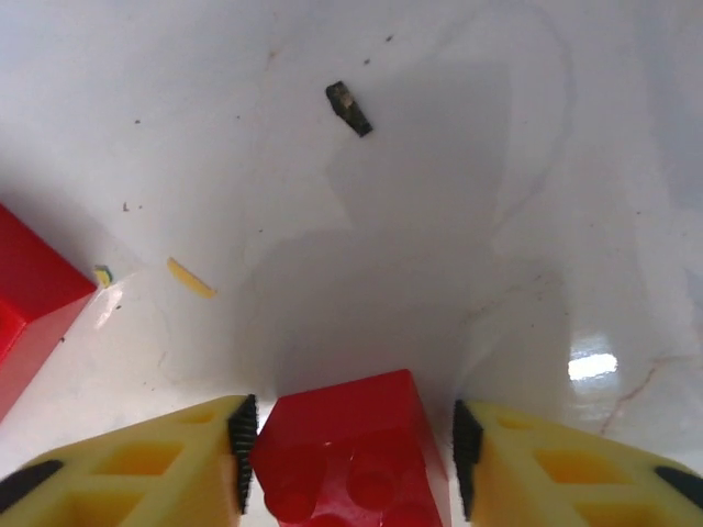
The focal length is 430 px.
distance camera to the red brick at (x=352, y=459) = 7.5 cm
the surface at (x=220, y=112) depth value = 8.1 cm
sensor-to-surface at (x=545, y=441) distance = 7.1 cm
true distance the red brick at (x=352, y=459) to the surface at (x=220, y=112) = 6.8 cm
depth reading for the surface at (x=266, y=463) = 8.0 cm
